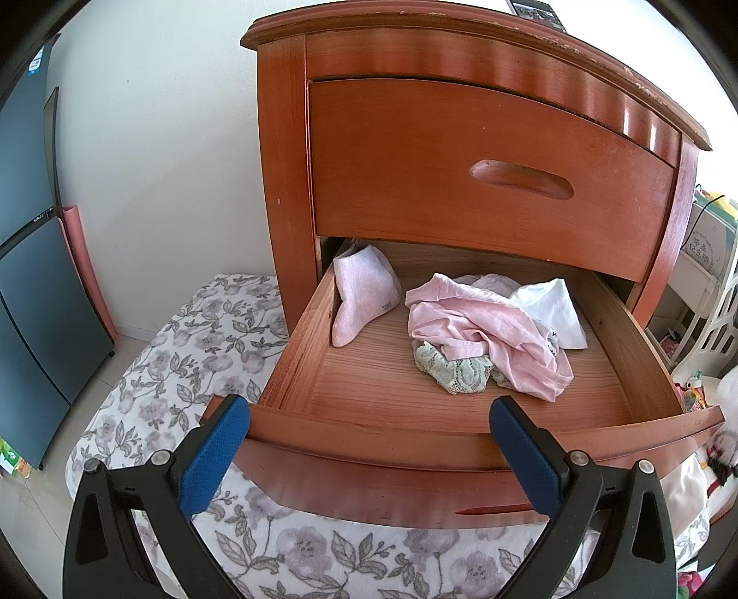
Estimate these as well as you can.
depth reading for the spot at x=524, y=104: 154 mm
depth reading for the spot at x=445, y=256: 365 mm
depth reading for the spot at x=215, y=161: 573 mm
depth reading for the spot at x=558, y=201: 196 mm
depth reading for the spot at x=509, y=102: 156 mm
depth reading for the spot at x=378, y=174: 217 mm
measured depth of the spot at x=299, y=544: 251 mm
